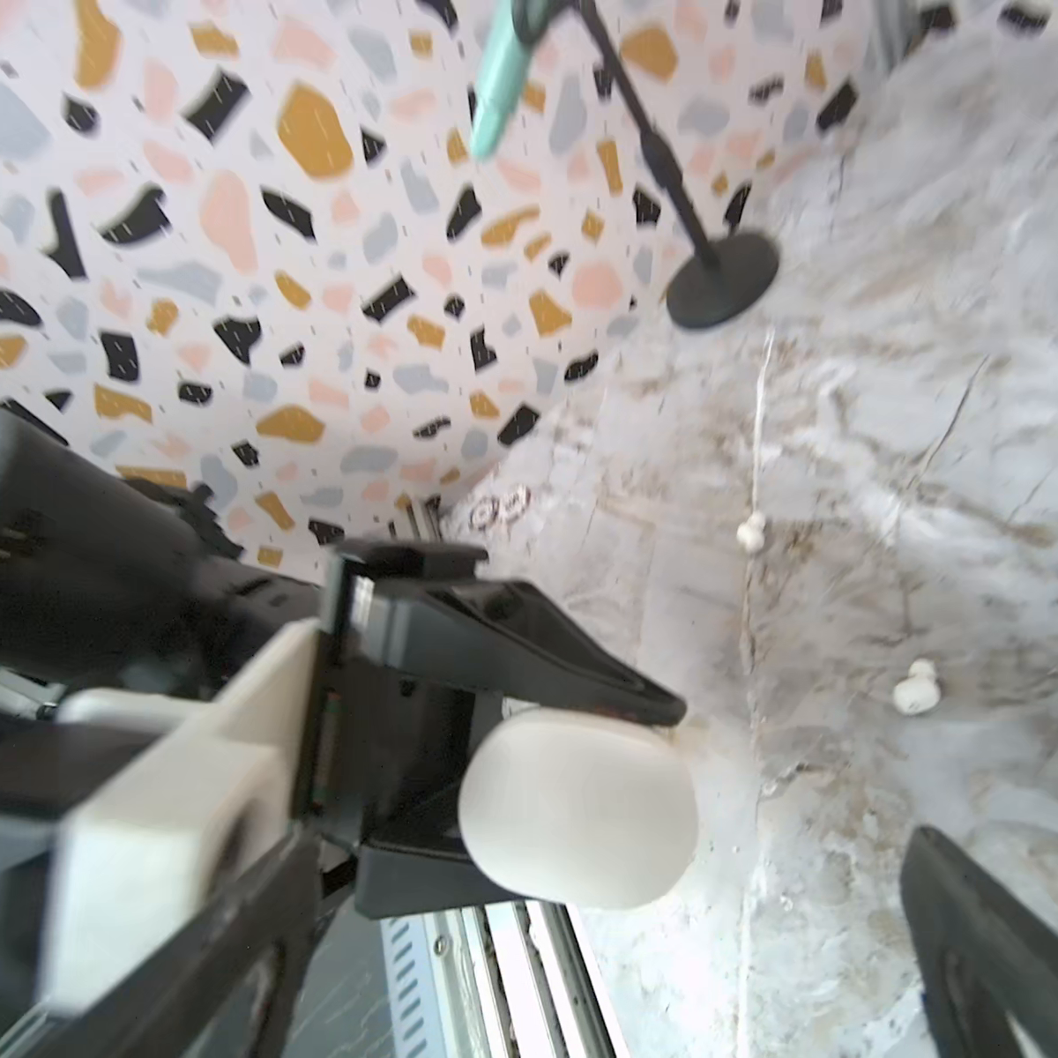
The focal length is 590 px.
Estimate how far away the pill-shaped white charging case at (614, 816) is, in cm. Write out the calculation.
Real size: about 5.7 cm
Opposite edges: (461, 786), (698, 833)
Size in pixels = sqrt((698 - 461)^2 + (833 - 786)^2) = 242 px
Depth = focal length * real size / size in pixels = 590 * 5.7 / 242 = 13.9 cm
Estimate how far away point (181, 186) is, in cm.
48.7
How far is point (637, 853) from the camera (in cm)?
13.8
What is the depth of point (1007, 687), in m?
0.295
